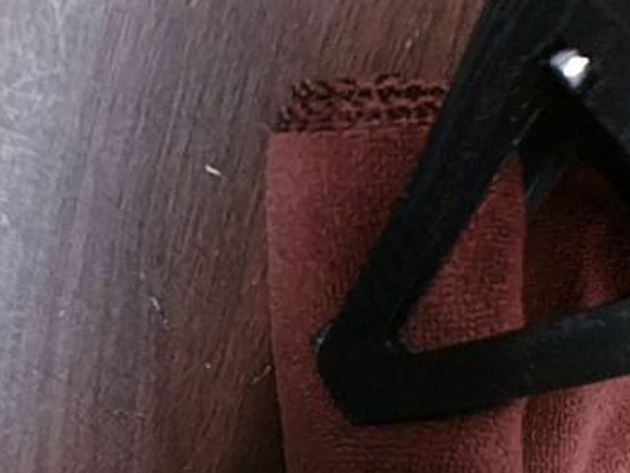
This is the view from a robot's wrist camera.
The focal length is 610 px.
What depth does the camera see the spot at 100,334 at? Roughly is fine. 12 cm.
Estimate the camera's range to the spot at 587,179. Roughly is fine. 14 cm.
How far from the camera would you say the spot at 611,352 is? Roughly is fine. 7 cm.
Distance from camera to the spot at 627,134: does it exceed 11 cm? Return a boolean. False
